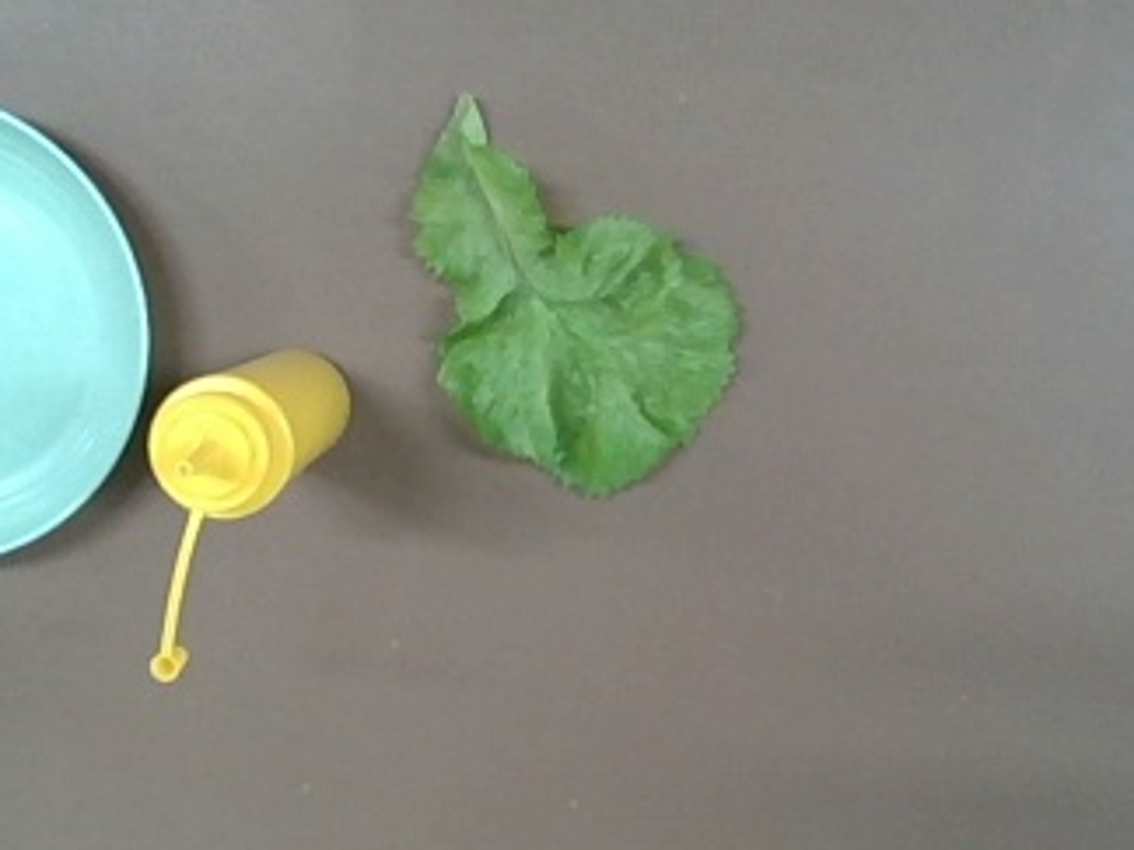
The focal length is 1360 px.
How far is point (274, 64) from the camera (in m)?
0.56
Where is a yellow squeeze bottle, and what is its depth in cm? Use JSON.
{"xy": [250, 428], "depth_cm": 43.3}
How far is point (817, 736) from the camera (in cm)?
59.8
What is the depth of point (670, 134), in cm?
55.7
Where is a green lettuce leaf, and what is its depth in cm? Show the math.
Pixel: (589, 341)
Edge pixels: (418, 229), (701, 422)
Apparent span = √((701 − 418)² + (422 − 229)²) = 343 px
Real span ≈ 14.3 cm
Distance from the camera = focal length × real span / apparent span = 1360 × 14.3 / 343 = 56.7 cm
